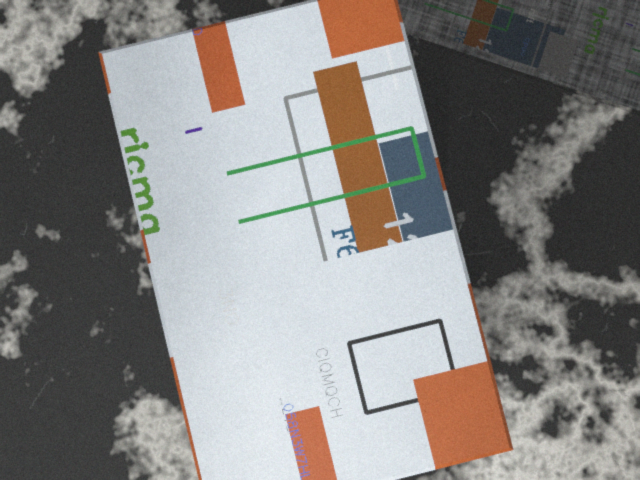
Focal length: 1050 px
how much deeper in the frame is the spot at (474,14) than the spot at (172,407)
Use metres. Answer in a sentence.
The front-to-back separation from the spot at (172,407) back to the spot at (474,14) is 0.882 m.

how much deeper in the frame is the spot at (25,32) than the box at (304,247)
Use metres. Answer in a sentence.
The front-to-back separation from the box at (304,247) back to the spot at (25,32) is 0.156 m.

how much deeper in the frame is the spot at (519,43) than the spot at (397,398)
Use metres. Answer in a sentence.
The front-to-back separation from the spot at (397,398) back to the spot at (519,43) is 1.027 m.

Please tell me whether the spot at (11,105) or the spot at (474,341) is farther from the camera. Answer in a sentence.
Ranking the spot at (11,105) and the spot at (474,341) by depth, the farther comes out as the spot at (11,105).

What's the straight distance from the box at (304,247) over to the spot at (474,14)? Use metres. Answer in a sentence.
A straight line from the box at (304,247) to the spot at (474,14) would be 1.078 m long.

I'm wondering how far the spot at (11,105) is from the spot at (474,341). Use metres. Answer in a sentence.
Measured point to point, the spot at (474,341) and the spot at (11,105) are 0.219 m apart.

